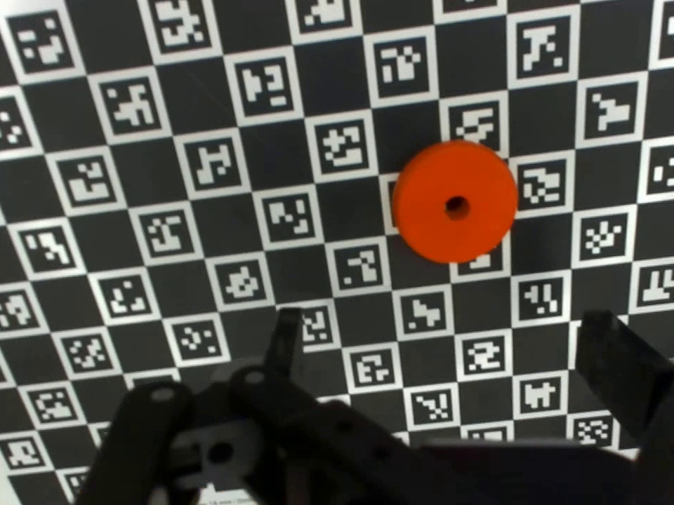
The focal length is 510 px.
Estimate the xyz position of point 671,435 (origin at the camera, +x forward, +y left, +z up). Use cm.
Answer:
(8.8, -5.8, -3.2)

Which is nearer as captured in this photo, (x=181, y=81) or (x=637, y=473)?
(x=637, y=473)

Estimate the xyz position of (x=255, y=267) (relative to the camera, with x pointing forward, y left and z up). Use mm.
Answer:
(172, 27, -5)

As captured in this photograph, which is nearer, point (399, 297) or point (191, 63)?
point (191, 63)

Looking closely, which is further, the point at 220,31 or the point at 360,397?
the point at 360,397

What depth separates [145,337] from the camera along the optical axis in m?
0.183

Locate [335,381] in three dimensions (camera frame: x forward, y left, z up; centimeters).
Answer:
(18.9, 0.1, -4.8)

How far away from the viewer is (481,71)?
0.148m

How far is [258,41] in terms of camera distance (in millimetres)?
145

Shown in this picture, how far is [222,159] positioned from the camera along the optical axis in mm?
158

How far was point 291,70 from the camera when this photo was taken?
14.8 cm

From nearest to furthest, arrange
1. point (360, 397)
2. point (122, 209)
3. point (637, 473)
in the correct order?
point (637, 473) < point (122, 209) < point (360, 397)

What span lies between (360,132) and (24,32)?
9.8 centimetres

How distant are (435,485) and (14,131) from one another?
154 millimetres

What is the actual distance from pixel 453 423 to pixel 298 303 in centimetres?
7.8

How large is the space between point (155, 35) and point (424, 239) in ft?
0.317

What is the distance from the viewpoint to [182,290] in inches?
6.91

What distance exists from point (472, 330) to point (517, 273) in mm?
26

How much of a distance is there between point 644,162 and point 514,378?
0.281 feet

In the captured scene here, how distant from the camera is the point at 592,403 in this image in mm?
192

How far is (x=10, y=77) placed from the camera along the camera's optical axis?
15.0cm

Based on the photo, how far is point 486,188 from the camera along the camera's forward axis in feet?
0.495

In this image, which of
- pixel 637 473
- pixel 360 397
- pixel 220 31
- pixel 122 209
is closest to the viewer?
pixel 637 473
